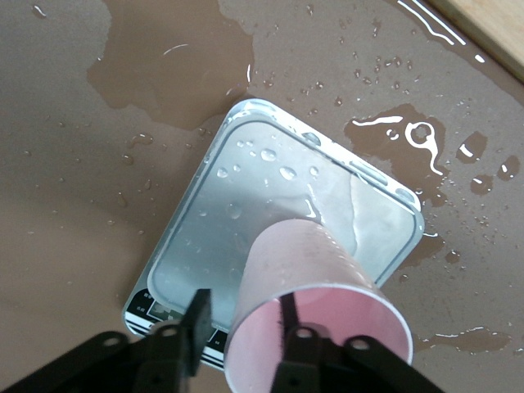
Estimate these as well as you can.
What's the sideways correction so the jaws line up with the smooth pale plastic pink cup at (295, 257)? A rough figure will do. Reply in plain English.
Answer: I'd say 24 millimetres to the right.
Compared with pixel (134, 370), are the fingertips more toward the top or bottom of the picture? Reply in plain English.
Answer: The fingertips are nearer the top of the picture than pixel (134, 370).
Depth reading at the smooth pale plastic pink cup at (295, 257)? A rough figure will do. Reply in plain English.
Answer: 141 millimetres, roughly.
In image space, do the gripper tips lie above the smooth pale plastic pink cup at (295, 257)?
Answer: No.
